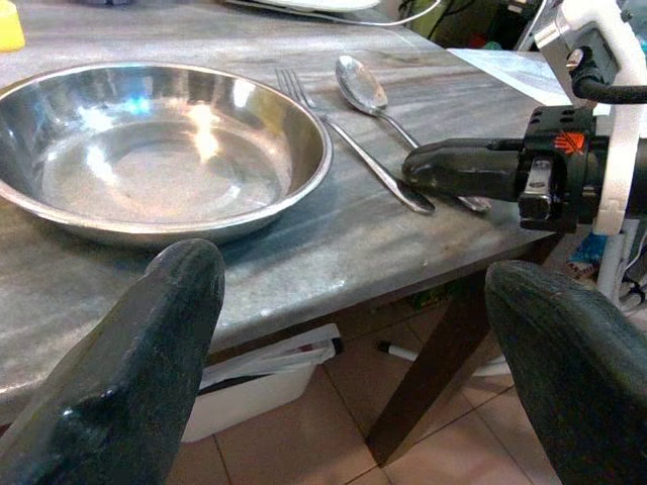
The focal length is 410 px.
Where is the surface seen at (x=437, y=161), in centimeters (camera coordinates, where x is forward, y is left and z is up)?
(24.4, -6.5, 4.7)

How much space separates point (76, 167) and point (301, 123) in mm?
122

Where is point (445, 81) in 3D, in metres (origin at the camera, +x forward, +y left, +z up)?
(0.439, -0.126, 0.171)

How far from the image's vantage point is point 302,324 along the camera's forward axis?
0.191 metres

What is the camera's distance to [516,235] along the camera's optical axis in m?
0.254

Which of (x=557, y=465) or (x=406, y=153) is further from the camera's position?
(x=406, y=153)

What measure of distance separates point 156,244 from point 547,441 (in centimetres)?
14.2

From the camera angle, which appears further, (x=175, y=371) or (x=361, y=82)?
(x=361, y=82)

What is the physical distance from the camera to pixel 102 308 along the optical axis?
0.516 feet

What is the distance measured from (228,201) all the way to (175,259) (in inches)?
5.38

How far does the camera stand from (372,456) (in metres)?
0.832

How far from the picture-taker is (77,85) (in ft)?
0.725

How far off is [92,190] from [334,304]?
131 millimetres

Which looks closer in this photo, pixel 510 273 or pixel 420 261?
pixel 510 273

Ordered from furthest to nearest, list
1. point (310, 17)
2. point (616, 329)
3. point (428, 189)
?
1. point (310, 17)
2. point (428, 189)
3. point (616, 329)

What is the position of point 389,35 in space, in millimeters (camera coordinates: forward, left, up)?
(535, -81, 267)

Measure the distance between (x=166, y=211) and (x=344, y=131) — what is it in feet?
0.471

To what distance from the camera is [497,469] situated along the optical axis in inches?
33.74

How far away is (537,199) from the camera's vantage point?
18.9 centimetres

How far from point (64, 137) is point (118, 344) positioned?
7.62 inches

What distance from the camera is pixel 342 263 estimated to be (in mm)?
202

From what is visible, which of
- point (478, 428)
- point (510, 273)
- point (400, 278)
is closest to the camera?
point (510, 273)

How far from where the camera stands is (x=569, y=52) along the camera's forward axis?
183 millimetres
